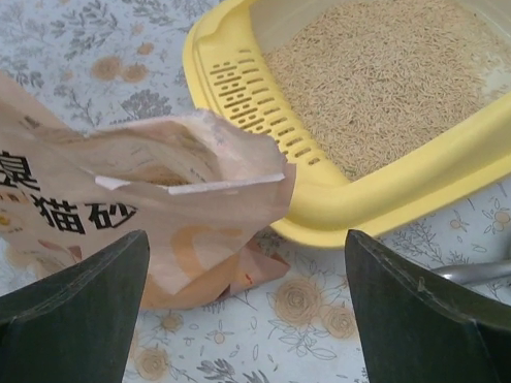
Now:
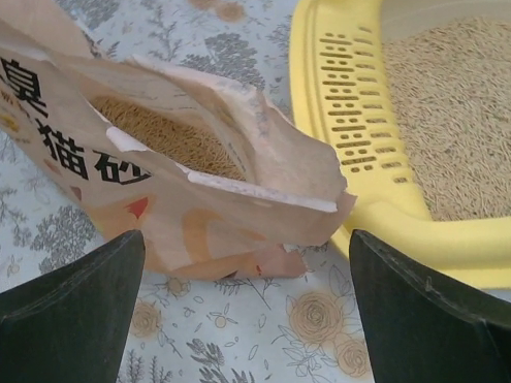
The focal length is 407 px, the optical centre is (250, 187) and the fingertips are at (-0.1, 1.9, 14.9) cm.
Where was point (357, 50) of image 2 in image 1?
[243, 70]
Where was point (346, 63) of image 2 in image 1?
[238, 84]
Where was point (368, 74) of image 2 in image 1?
[259, 86]
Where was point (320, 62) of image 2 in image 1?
[216, 91]
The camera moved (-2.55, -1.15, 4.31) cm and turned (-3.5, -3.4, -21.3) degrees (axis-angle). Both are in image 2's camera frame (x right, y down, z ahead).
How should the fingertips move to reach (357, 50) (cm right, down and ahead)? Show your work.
Match in image 1: (243, 70)
Lens distortion: small
Corrected for the turn = (243, 70) rotated by (3.5, 3.4, 21.3) degrees = (315, 53)
Shift in x = 315 − 357 = -42 px
Pixels from centre = 315 − 250 = 65 px
Depth = (focal length × move right − pixels from centre × move ahead) / shift = (407 × (-2.55) − 65 × 4.31) / (-42) = (-1037.85 − 280.15) / (-42) = -1318 / (-42) = 31.4 cm
Right of the camera = (x − centre x) × depth / focal length = (357 − 250) × 31.4 / 407 = 8.3 cm
Down from the camera = (y − centre y) × depth / focal length = (50 − 187) × 31.4 / 407 = -10.6 cm
Offset = (right, down, depth) − fingertips = (8.3, -10.6, 31.4) − (-0.1, 1.9, 14.9) = (8.4, -12.5, 16.5) cm
Would closing now pinch that exact spot? no
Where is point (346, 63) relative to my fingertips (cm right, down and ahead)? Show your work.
Match in image 1: (238, 84)
Lens distortion: small
Corrected for the turn = (238, 84) rotated by (3.5, 3.4, 21.3) degrees = (305, 65)
Shift in x = 305 − 346 = -41 px
Pixels from centre = 305 − 250 = 55 px
Depth = (focal length × move right − pixels from centre × move ahead) / shift = (407 × (-2.55) − 55 × 4.31) / (-41) = (-1037.85 − 237.05) / (-41) = -1274.9 / (-41) = 31.1 cm
Right of the camera = (x − centre x) × depth / focal length = (346 − 250) × 31.1 / 407 = 7.3 cm
Down from the camera = (y − centre y) × depth / focal length = (63 − 187) × 31.1 / 407 = -9.5 cm
Offset = (right, down, depth) − fingertips = (7.3, -9.5, 31.1) − (-0.1, 1.9, 14.9) = (7.4, -11.4, 16.2) cm
Would closing now pinch that exact spot? no
